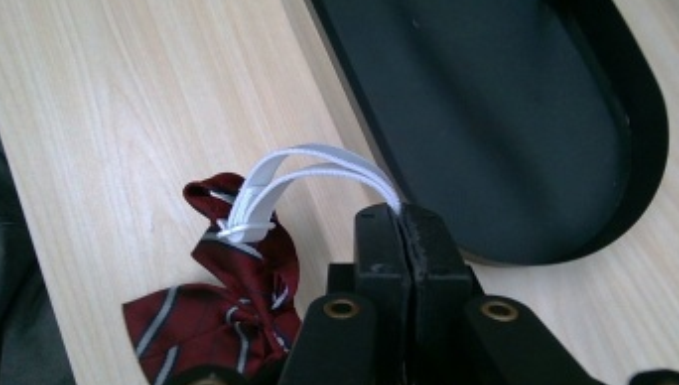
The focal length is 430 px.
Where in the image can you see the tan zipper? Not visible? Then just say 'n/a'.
n/a
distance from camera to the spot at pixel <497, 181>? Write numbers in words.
Twenty-five centimetres.
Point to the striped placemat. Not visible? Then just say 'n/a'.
n/a
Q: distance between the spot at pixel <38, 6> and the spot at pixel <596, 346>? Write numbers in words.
Thirty-nine centimetres.
